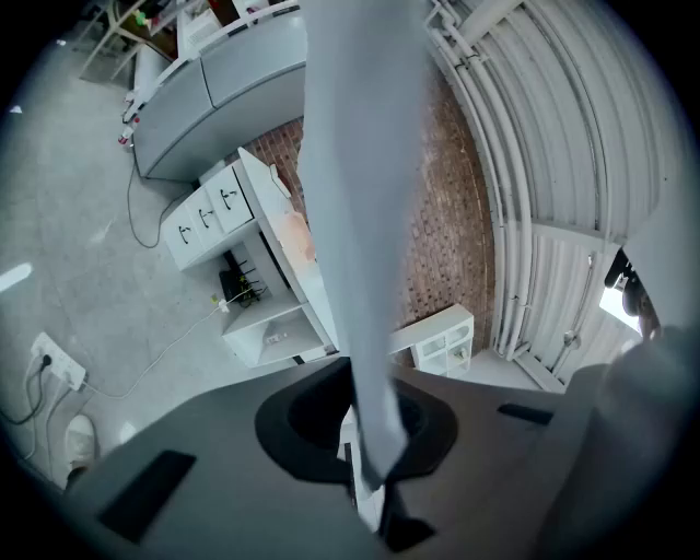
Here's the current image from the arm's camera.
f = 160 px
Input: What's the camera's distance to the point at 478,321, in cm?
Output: Around 215.2 centimetres
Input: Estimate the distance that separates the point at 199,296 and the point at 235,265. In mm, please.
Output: Around 499 millimetres
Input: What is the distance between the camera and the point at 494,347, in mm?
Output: Around 2263 millimetres
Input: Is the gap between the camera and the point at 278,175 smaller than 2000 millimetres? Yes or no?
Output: Yes
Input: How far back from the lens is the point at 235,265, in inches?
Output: Around 55.4 inches
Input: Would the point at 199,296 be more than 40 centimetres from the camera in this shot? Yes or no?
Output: Yes
